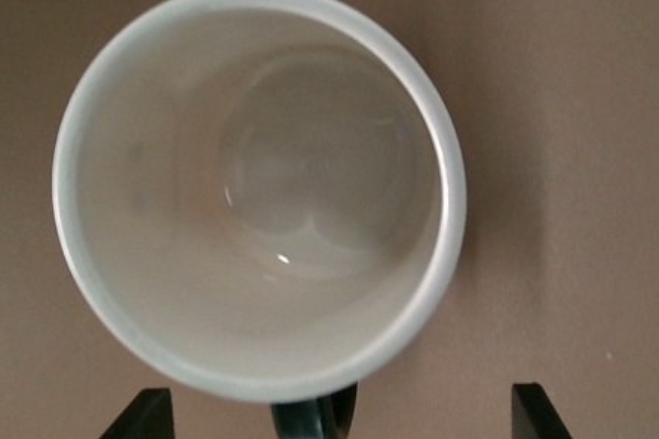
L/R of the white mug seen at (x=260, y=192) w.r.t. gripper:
Left
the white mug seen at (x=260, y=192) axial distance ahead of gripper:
5.8 centimetres
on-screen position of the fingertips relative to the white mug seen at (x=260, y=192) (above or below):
Below
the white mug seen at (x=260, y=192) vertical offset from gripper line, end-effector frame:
Up by 5.1 centimetres
